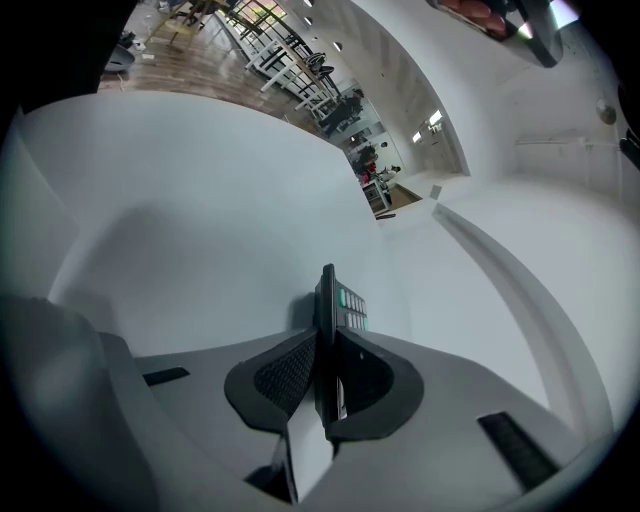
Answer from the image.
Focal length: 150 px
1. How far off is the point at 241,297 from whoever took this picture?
8.6 cm
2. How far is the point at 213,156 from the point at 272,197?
6.2 cm
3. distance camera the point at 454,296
67.4 cm
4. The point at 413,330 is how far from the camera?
67.6 cm
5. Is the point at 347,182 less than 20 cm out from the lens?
no
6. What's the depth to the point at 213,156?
9.0 cm
